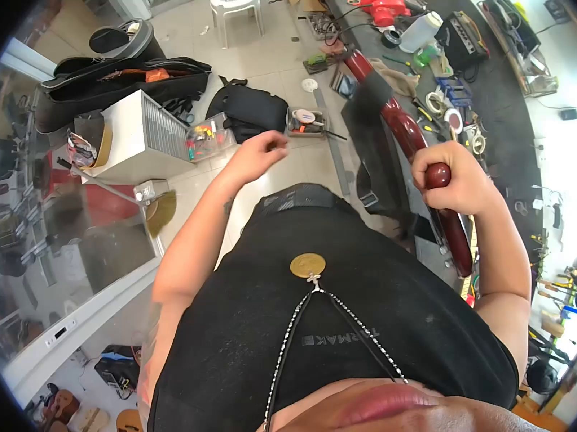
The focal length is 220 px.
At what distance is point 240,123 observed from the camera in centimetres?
133.7

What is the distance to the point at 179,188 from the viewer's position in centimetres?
141.1

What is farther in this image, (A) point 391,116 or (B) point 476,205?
(A) point 391,116

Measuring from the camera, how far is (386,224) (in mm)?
1552

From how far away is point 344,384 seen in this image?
127mm

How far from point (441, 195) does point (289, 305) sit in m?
0.216

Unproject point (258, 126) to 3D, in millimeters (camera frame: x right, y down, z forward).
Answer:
(-195, -568, 1326)

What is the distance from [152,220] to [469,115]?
193.7 centimetres

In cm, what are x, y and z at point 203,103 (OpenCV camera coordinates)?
(-62.1, -80.2, 136.1)

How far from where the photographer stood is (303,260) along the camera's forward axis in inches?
11.21

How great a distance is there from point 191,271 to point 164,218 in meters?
1.240

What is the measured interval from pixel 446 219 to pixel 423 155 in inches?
6.02

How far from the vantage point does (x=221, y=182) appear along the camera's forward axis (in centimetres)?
39.2

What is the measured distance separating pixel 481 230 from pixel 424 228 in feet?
1.381

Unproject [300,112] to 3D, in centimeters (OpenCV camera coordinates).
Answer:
(7.3, -65.7, 130.1)

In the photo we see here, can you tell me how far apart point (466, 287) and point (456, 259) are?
2.436 ft

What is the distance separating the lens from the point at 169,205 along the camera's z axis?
1.371 m

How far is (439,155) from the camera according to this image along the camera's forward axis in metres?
0.218

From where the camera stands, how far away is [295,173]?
57.09 inches
